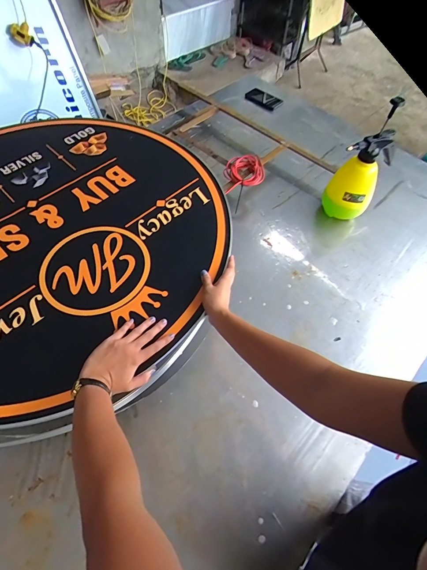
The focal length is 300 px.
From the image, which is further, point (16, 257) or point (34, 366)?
point (16, 257)

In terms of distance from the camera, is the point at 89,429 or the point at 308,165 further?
the point at 308,165

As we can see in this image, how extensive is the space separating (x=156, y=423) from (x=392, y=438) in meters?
0.477

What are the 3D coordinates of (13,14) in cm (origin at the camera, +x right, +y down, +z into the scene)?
(-99.5, -134.1, 149.7)

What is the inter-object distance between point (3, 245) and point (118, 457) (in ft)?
1.944

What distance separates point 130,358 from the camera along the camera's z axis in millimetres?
536

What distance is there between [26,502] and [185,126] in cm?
126.1

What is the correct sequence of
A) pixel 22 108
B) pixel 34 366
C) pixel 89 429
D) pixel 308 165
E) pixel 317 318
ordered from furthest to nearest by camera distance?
1. pixel 22 108
2. pixel 308 165
3. pixel 317 318
4. pixel 34 366
5. pixel 89 429

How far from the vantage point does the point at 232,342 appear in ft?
1.792

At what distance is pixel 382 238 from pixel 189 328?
0.680 m

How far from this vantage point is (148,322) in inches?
23.50

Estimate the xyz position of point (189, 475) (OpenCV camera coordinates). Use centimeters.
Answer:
(-4.8, 38.5, 61.1)

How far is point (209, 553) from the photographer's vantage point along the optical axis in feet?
1.791

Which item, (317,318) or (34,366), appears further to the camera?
(317,318)

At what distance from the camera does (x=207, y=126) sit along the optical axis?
1335 mm

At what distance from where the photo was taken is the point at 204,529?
0.564 m

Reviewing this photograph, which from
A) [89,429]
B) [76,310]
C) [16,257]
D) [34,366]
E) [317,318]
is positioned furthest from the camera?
[317,318]

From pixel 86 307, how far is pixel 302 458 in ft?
1.796

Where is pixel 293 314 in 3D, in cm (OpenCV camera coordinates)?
(21.3, 7.9, 80.6)

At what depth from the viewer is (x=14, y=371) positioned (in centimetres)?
55.0

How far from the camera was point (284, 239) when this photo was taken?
95.7 centimetres

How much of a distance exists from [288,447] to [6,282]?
69.8cm

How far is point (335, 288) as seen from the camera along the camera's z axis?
0.847 m
